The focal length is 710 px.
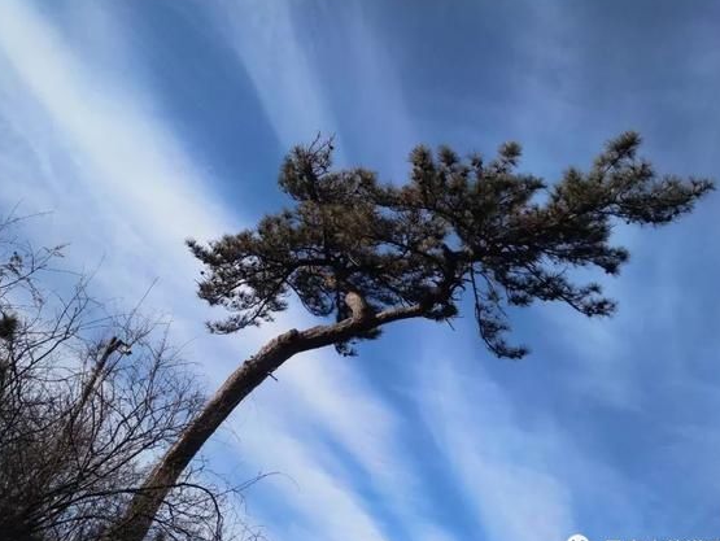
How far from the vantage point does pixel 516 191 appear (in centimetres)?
780

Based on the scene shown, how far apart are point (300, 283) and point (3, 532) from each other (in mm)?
6504

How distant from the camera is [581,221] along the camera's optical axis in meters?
7.90

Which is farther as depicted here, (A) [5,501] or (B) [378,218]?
(B) [378,218]

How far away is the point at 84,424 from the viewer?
4.68 metres

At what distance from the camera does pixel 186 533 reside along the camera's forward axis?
491cm

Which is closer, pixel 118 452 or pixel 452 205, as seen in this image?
pixel 118 452

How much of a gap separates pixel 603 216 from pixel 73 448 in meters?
6.00

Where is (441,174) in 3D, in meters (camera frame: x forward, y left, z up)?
(7.81, -0.89, 1.05)

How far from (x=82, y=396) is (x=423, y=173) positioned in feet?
14.5

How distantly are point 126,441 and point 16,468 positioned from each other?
0.79m

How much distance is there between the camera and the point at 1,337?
4.16 m

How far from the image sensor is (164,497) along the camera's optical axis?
497cm

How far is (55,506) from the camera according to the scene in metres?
4.34

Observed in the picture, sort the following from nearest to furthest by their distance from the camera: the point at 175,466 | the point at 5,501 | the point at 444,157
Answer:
the point at 5,501
the point at 175,466
the point at 444,157

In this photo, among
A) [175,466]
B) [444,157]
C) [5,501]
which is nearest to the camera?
[5,501]

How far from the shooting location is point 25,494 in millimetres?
4254

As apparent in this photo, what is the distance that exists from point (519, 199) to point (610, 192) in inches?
37.9

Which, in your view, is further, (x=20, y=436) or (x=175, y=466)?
(x=175, y=466)

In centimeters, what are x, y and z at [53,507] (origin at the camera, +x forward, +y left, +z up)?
(434, 189, -147)

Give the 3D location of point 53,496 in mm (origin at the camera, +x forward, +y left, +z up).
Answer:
(4328, 1885, -1390)

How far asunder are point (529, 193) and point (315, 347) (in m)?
3.18

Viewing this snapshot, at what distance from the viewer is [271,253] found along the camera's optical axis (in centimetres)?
960
